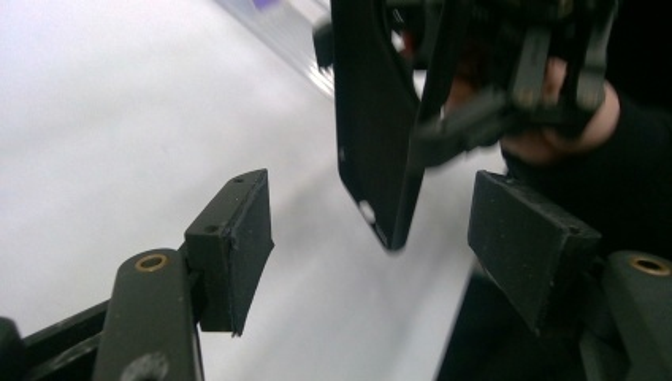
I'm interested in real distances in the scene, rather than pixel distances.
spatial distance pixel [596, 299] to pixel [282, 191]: 22.5 cm
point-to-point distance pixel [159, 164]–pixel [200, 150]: 3.1 cm
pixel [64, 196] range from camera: 19.6 cm
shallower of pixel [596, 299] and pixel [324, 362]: pixel [596, 299]
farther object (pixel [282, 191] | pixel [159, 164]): pixel [282, 191]
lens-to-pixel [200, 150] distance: 25.5 cm
